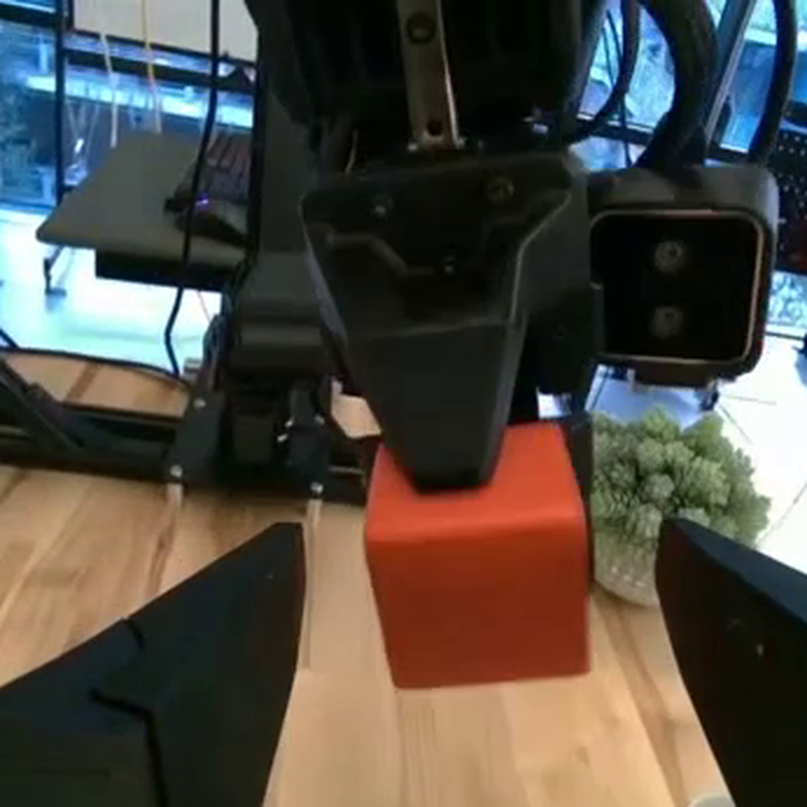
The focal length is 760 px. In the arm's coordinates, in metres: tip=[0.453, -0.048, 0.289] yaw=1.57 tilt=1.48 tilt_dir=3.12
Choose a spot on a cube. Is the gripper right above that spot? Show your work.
Cube: at (472, 560)
Spot straight below the gripper: (492, 550)
Gap right in the picture ≈ -0.003 m
Gap up in the picture ≈ -0.002 m
Picture right, in the arm's axes = (cos(yaw), sin(yaw)) = (cos(1.57), sin(1.57)) = (0.001, 1.000)
Picture up, in the arm's axes = (-sin(yaw), cos(yaw)) = (-1.000, 0.001)
Move = gap right × picture right + gap up × picture up = -0.003 × (0.001, 1.000) + (-0.002) × (-1.000, 0.001) = (0.002, -0.003) m
New position = tip + move = (0.453, -0.048) + (0.002, -0.003) = (0.455, -0.051) m
Length of the move = √(0.002² + (-0.003)²) = 0.004 m
Lined up (within 0.02 m)? 0.004 < 0.02, so yes
